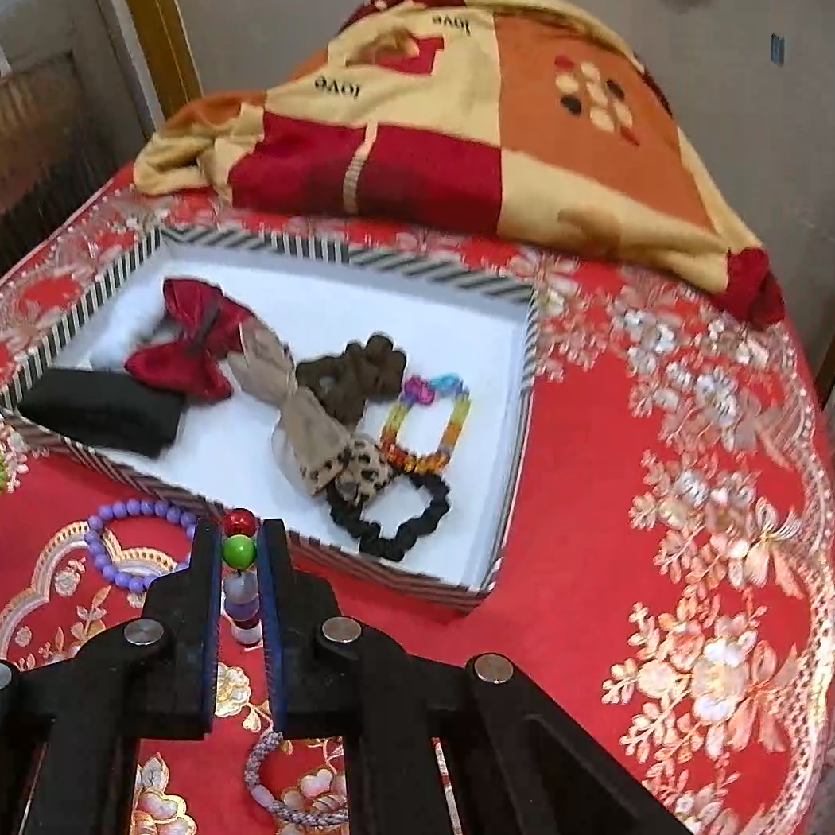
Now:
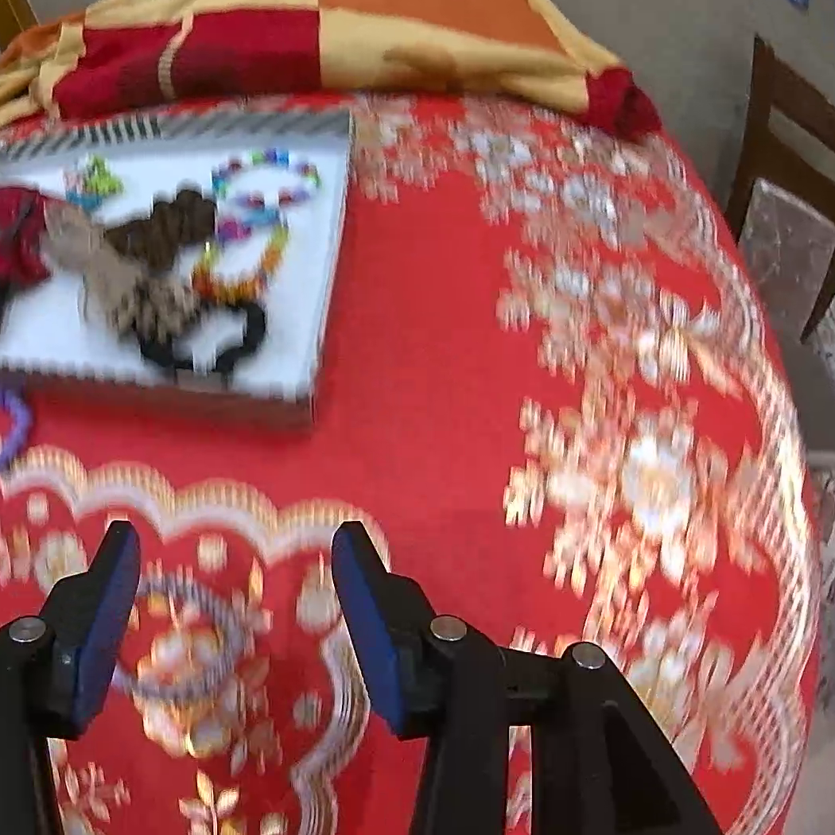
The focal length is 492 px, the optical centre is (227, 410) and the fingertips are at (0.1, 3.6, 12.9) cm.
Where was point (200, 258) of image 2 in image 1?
[388, 416]
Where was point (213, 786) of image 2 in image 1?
out of view
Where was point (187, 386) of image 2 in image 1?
[374, 556]
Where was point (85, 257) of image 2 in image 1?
[282, 394]
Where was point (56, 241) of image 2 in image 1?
[250, 366]
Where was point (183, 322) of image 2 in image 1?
[375, 489]
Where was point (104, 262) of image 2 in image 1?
[307, 410]
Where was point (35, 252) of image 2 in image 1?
[219, 366]
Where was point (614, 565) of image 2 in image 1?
[671, 743]
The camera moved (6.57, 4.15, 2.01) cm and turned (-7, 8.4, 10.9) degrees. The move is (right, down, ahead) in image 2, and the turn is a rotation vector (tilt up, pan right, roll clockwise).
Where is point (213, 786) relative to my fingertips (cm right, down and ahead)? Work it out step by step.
Same point in image 1: out of view, so can't triangulate
Estimated depth: about 15.0 cm
Right of the camera: about -0.5 cm
Down from the camera: about 14.6 cm
Offset = (right, down, depth) - fingertips = (-0.5, 14.6, 15.0) - (0.1, 3.6, 12.9) = (-0.6, 11.0, 2.1) cm
Between the fingers? no
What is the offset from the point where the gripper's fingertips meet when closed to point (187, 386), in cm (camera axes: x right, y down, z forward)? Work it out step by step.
Same point in image 1: (374, 556)
Lens distortion: too large to triangulate
Estimated depth: about 19.6 cm
Right of the camera = (x - centre x) * depth / focal length = (187 - 227) * 19.6 / 492 = -1.6 cm
Down from the camera = (y - centre y) * depth / focal length = (386 - 410) * 19.6 / 492 = -1.0 cm
Offset = (right, down, depth) - fingertips = (-1.6, -1.0, 19.6) - (0.1, 3.6, 12.9) = (-1.7, -4.6, 6.7) cm
Between the fingers? no
